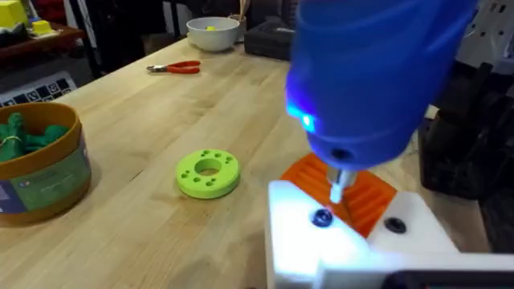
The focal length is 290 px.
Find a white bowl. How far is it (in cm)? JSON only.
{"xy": [214, 32], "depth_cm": 78.2}
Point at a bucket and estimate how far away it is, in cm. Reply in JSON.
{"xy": [55, 181], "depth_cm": 33.3}
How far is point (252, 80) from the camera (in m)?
0.699
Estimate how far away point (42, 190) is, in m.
0.327
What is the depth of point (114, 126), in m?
0.527
